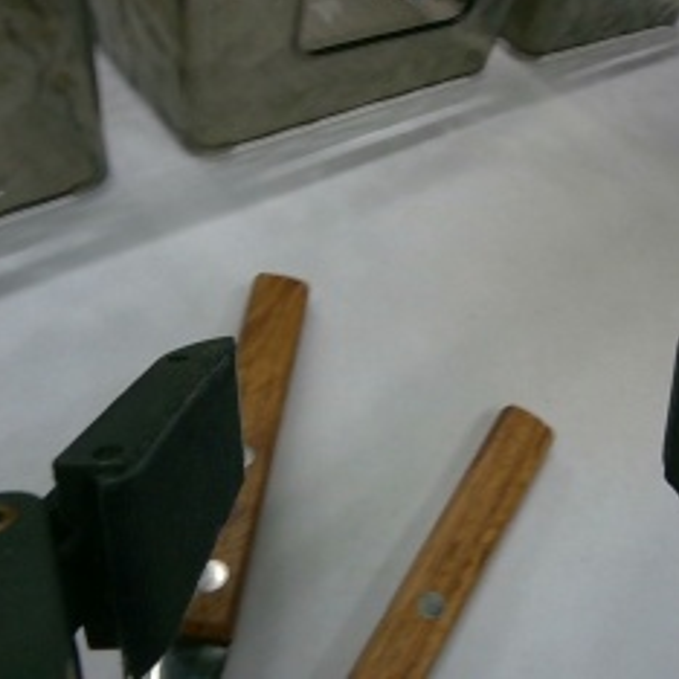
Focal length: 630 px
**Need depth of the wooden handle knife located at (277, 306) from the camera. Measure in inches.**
The image puts the wooden handle knife located at (277, 306) at a depth of 7 inches.

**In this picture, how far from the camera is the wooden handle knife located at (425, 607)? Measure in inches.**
Relative to the camera, the wooden handle knife located at (425, 607) sits at a depth of 5 inches.

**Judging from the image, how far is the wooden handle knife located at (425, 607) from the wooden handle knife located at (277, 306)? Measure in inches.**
Between the wooden handle knife located at (425, 607) and the wooden handle knife located at (277, 306), the distance is 3 inches.

